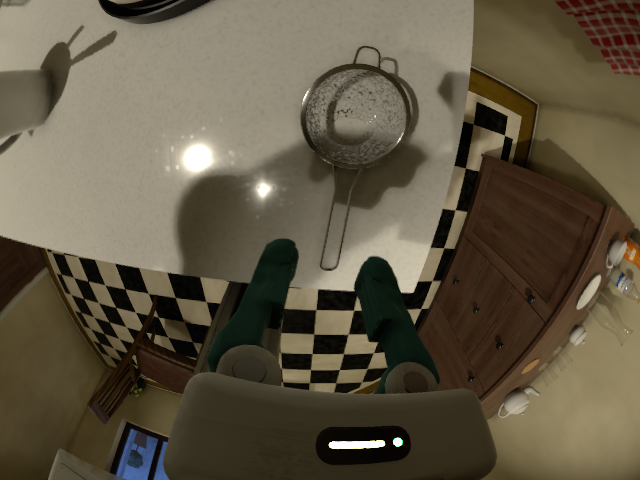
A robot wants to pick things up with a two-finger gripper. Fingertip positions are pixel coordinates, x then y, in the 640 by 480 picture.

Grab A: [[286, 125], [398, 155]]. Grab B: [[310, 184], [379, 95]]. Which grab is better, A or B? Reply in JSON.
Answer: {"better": "A", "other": "finger_hits_object"}

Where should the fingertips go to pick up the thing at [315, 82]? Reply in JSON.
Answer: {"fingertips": [[288, 114], [403, 147]]}

